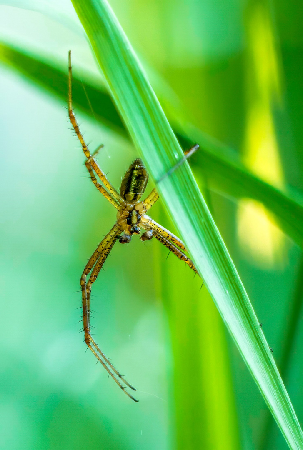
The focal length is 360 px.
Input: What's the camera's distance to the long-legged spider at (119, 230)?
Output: 1in.
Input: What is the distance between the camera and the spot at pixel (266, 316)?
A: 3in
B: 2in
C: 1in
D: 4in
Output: C
